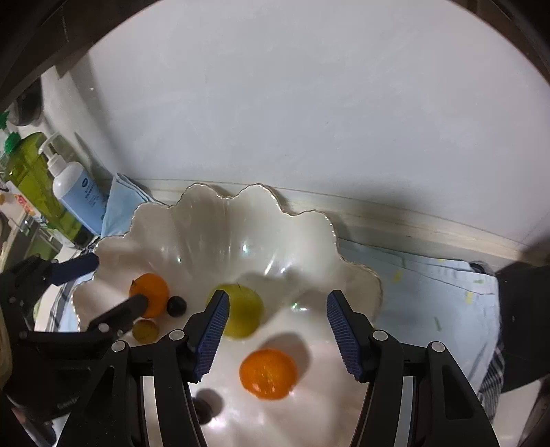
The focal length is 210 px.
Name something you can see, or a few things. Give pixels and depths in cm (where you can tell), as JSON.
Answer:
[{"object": "white wall", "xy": [292, 102], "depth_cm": 12.2}, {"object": "green bottle", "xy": [33, 179]}, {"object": "white scalloped bowl", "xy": [213, 220], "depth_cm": 20.1}, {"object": "light blue cloth", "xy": [429, 295], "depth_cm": 17.3}, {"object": "smaller orange", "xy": [268, 372], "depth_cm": 12.7}, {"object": "green apple", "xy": [246, 315], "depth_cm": 15.6}]

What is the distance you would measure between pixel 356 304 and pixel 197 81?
0.20 m

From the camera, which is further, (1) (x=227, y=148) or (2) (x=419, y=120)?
(1) (x=227, y=148)

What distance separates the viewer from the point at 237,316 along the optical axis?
0.15m

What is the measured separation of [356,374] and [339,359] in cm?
8.3

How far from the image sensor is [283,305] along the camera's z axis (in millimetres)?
183

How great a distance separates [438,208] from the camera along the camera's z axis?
159 millimetres

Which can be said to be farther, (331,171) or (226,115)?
(331,171)

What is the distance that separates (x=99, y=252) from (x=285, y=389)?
0.710 feet

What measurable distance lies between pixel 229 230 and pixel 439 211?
20.9cm

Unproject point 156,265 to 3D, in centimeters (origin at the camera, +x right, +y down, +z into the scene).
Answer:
(-13.2, 3.2, 20.3)

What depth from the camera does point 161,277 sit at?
20.3 cm

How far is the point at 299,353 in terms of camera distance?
0.16 meters

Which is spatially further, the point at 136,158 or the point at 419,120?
the point at 136,158

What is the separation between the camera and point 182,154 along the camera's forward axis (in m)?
0.18

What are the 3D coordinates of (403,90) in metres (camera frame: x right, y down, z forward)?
(0.078, -0.090, 0.090)

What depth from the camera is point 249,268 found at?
0.20 meters

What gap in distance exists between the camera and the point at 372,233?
198mm
